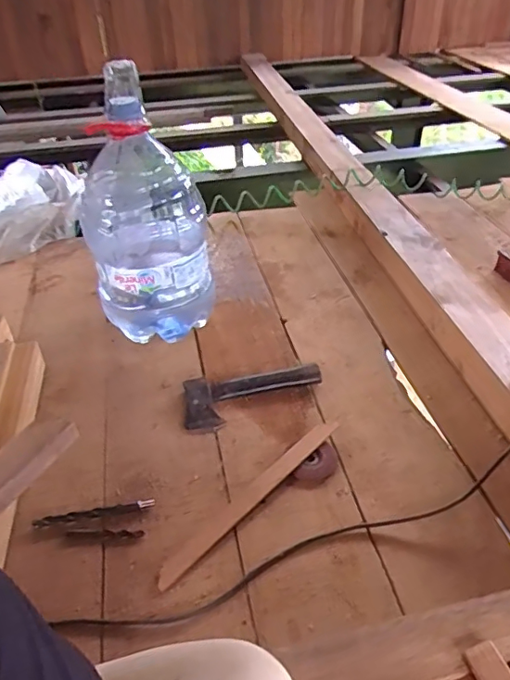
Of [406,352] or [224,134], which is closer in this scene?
[406,352]

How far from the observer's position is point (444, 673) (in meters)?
0.504

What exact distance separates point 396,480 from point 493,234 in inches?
36.19

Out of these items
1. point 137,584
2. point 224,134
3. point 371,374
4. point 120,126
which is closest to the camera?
point 137,584

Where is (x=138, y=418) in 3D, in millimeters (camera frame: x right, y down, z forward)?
(-215, 145, 998)

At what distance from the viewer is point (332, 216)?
155.9 centimetres

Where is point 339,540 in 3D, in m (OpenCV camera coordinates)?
(0.124, 0.293, 0.787)

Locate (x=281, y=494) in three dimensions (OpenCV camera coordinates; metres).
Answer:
(0.041, 0.242, 0.845)

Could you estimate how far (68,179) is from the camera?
5.885 ft

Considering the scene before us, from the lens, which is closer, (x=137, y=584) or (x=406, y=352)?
(x=137, y=584)

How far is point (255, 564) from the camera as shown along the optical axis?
75.5 centimetres

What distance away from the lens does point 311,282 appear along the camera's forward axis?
133.4 centimetres

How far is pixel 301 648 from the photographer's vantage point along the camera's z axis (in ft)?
1.766

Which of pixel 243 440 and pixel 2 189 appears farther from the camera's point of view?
pixel 2 189

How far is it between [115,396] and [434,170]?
62.05 inches

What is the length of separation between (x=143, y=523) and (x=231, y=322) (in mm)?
524

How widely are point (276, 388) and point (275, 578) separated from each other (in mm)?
374

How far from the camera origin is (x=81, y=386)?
105.8 cm

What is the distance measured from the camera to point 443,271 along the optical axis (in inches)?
46.98

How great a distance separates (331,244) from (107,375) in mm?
723

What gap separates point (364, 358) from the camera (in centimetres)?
111.4

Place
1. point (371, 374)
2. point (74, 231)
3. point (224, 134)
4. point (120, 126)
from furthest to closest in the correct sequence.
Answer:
point (224, 134) > point (74, 231) > point (371, 374) > point (120, 126)

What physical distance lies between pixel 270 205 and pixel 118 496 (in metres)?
1.028
